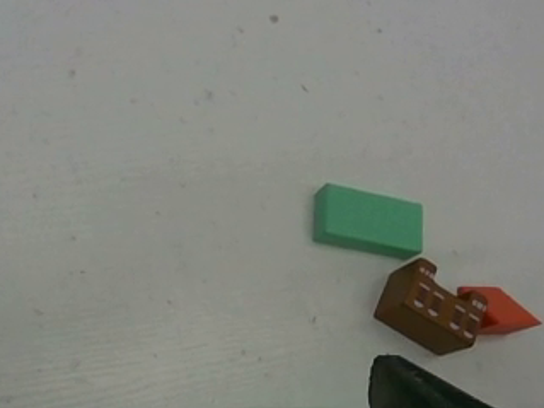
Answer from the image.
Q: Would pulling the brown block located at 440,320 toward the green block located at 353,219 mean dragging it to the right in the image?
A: no
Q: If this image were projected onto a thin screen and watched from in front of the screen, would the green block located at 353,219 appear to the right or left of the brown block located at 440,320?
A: left
